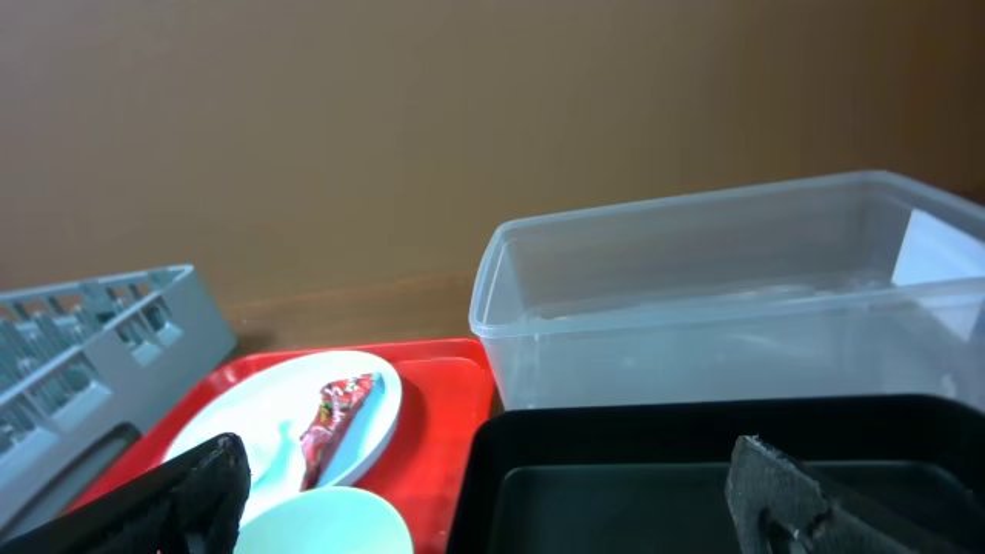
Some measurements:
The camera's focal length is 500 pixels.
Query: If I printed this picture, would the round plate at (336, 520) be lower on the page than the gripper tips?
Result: yes
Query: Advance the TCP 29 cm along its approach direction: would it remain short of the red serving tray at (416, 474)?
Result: no
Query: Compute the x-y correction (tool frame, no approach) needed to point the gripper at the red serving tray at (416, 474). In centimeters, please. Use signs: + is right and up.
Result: -5.1, -19.6
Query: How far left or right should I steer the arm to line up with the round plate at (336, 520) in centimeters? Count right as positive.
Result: -8.6
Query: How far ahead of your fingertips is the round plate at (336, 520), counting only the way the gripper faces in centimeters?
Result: 12.4
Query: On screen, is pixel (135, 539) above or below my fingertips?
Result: below
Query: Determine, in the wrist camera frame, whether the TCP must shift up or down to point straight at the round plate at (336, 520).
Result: down
